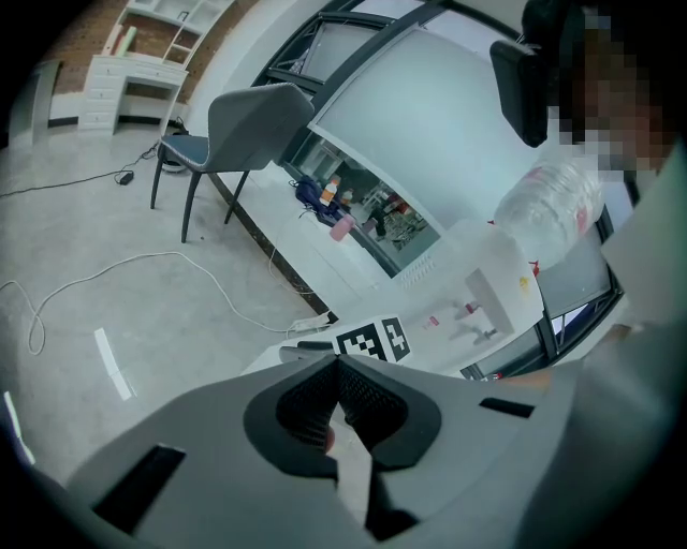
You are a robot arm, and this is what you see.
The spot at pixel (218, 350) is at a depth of 491 mm.
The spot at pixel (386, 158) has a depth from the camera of 853 mm.
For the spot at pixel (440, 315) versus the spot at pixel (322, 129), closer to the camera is the spot at pixel (440, 315).
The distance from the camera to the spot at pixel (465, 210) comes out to 767 mm.
